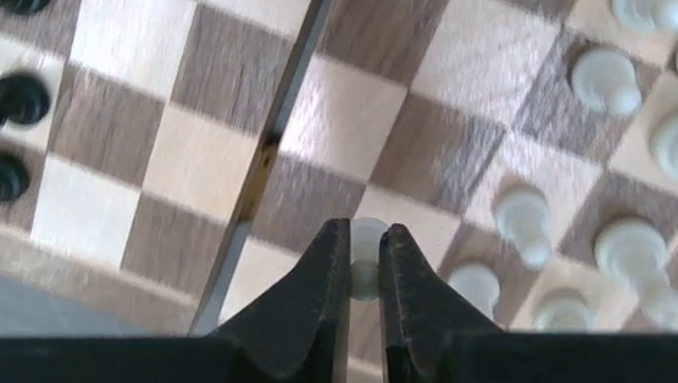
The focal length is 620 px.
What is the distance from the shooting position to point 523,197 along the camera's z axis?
0.566 feet

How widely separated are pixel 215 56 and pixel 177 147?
1.19 inches

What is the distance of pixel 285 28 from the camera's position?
163 mm

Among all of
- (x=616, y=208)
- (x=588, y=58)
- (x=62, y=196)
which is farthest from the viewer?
(x=62, y=196)

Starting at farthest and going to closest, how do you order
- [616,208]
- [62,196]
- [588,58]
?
[62,196]
[616,208]
[588,58]

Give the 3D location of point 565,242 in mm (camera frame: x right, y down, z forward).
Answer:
(67, 15, 181)

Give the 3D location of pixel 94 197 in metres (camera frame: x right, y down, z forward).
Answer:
(-0.074, 0.002, 0.194)

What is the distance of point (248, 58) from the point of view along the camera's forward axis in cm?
16.8

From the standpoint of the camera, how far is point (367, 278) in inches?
4.48

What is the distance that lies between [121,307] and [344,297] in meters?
0.133

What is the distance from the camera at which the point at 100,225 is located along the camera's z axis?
19.8cm

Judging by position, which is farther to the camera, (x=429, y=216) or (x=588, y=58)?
(x=429, y=216)

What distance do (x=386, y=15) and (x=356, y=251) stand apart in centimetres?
6.8

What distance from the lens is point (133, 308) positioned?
21.0 centimetres

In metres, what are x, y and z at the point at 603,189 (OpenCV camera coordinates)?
(0.075, -0.001, 0.173)

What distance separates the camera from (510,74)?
16.1 centimetres

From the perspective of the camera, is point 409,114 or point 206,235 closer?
point 409,114

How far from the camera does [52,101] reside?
0.181 metres

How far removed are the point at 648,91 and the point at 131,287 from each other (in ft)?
0.546

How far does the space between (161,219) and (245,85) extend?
0.170 ft

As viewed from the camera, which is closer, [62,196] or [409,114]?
[409,114]

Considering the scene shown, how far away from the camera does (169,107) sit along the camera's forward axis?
17.8cm

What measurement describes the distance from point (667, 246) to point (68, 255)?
18.4 cm
